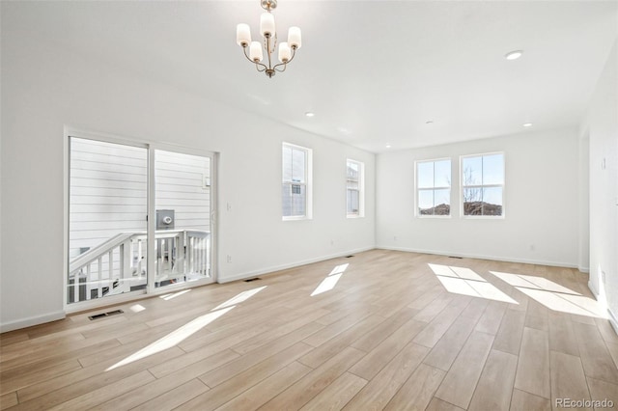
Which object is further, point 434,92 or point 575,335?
point 434,92

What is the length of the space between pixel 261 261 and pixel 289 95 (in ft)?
9.00

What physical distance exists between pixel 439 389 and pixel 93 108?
4.13 metres

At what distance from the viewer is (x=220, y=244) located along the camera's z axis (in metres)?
4.36

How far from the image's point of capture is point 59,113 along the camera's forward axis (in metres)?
2.96

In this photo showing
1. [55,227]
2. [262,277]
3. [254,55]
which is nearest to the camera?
[254,55]

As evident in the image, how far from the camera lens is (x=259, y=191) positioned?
491 centimetres

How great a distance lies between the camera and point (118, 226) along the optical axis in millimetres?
3475

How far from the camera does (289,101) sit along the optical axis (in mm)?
4258

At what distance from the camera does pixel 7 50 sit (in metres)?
2.64

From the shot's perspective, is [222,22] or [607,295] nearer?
[222,22]

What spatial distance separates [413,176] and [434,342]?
5660 mm

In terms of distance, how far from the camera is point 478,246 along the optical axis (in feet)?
21.4

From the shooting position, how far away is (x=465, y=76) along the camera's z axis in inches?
135

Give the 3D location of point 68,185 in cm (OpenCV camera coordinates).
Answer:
(-260, -21, 309)

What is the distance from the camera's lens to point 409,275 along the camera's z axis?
4.84 meters

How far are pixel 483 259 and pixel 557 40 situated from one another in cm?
485

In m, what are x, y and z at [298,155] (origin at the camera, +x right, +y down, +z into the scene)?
(-0.21, -1.02, 5.89)

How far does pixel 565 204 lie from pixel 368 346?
5625 mm

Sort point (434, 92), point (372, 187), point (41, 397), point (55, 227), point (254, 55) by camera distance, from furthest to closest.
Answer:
point (372, 187) > point (434, 92) > point (55, 227) > point (254, 55) > point (41, 397)

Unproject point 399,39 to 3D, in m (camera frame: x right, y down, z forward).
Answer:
(0.85, -1.56, 2.69)

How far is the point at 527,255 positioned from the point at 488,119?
3030 millimetres

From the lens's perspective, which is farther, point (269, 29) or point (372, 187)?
point (372, 187)
